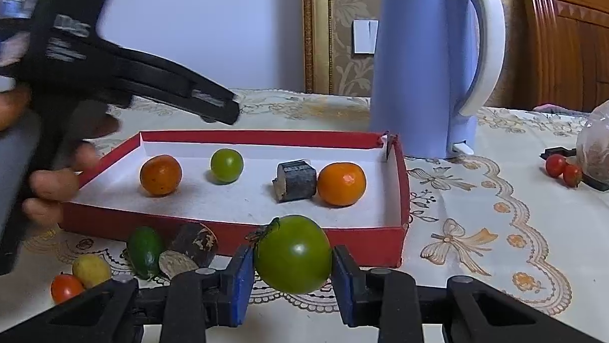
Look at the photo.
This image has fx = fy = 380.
Distance, the green tomato @ (292, 256) to the yellow fruit @ (91, 269) (centimetres)?
17.8 centimetres
Tell me if the green tomato @ (292, 256) would slide into a 1 centimetre opening without touching the sides.
No
which one closer to camera, the yellow fruit @ (91, 269) or the blue kettle @ (440, 45)?
The yellow fruit
